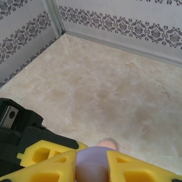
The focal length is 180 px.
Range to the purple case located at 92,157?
9.8 centimetres.
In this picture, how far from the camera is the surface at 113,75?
59.5 centimetres.
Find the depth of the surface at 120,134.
46.2 centimetres.
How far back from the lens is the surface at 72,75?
63.7 centimetres.
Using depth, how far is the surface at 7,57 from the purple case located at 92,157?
72.6 centimetres.
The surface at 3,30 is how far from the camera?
67.2 centimetres.
